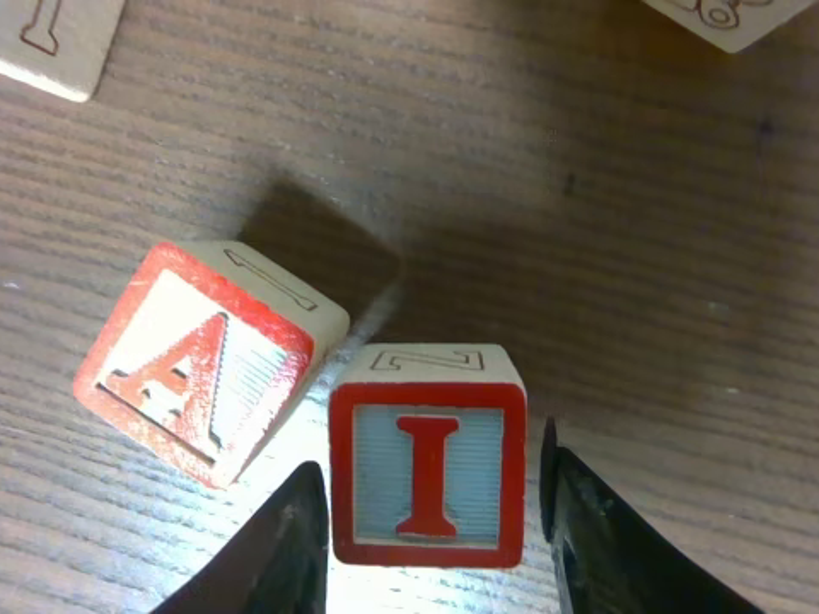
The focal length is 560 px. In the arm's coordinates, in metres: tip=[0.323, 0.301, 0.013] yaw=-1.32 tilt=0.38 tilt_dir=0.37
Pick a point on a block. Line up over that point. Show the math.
Block: pixel (430, 398)
Going straight down, the gripper lands at: (422, 507)
Error right in the picture ≈ 0.001 m
Error up in the picture ≈ 0.021 m
Picture right, in the arm's axes = (cos(yaw), sin(yaw)) = (cos(-1.32), sin(-1.32)) = (0.248, -0.969)
Picture up, in the arm's axes = (-sin(yaw), cos(yaw)) = (0.969, 0.248)
Move = error right × picture right + error up × picture up = 0.001 × (0.248, -0.969) + 0.021 × (0.969, 0.248) = (0.021, 0.004) m
New position = tip + move = (0.323, 0.301) + (0.021, 0.004) = (0.344, 0.305) m
Distance to move = √(0.021² + 0.004²) = 0.021 m
Lined up before moving (within 0.02 m)? 0.021 ≥ 0.02, so no
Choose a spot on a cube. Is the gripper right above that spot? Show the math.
Cube: pixel (40, 41)
Going straight down, the gripper lands at: (422, 507)
Error right in the picture ≈ -0.066 m
Error up in the picture ≈ 0.079 m
Picture right, in the arm's axes = (cos(yaw), sin(yaw)) = (cos(-1.32), sin(-1.32)) = (0.248, -0.969)
Picture up, in the arm's axes = (-sin(yaw), cos(yaw)) = (0.969, 0.248)
Move = error right × picture right + error up × picture up = -0.066 × (0.248, -0.969) + 0.079 × (0.969, 0.248) = (0.060, 0.084) m
New position = tip + move = (0.323, 0.301) + (0.060, 0.084) = (0.383, 0.385) m
Distance to move = √(0.060² + 0.084²) = 0.103 m
Lined up (within 0.02 m)? 0.103 ≥ 0.02, so no
